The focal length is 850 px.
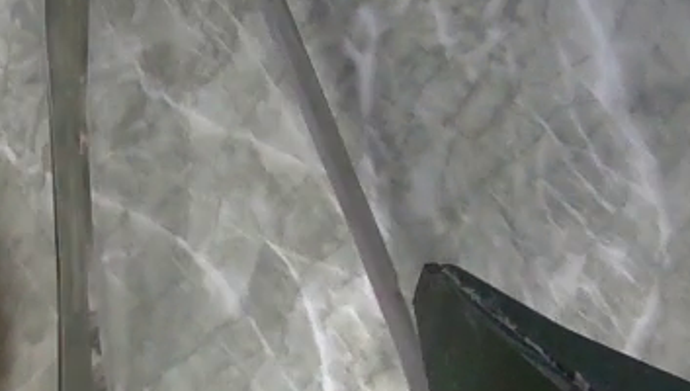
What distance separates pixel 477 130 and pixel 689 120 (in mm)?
47

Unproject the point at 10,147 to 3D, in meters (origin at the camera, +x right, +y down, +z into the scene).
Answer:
(-0.094, -0.013, 0.227)

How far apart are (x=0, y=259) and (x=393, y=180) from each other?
113mm

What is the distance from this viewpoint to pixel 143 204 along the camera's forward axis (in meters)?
0.226

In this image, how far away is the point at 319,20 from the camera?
21.4cm

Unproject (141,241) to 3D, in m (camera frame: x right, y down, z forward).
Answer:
(-0.056, 0.013, 0.228)

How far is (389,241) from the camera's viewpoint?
0.222 meters

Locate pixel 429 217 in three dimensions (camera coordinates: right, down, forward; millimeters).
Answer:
(20, 6, 220)

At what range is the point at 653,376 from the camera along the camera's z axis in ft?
0.324

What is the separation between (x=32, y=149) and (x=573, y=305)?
0.148 meters

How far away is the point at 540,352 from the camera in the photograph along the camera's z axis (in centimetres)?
10.3

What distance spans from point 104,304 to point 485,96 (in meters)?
0.116

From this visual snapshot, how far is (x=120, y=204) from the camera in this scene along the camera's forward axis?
0.226 metres

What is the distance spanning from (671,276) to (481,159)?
0.052 metres

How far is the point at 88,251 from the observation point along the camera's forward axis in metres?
0.230

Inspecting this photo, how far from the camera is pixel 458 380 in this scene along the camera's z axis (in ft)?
0.418

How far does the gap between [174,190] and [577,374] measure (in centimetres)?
14.8

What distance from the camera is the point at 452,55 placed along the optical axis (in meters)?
0.213
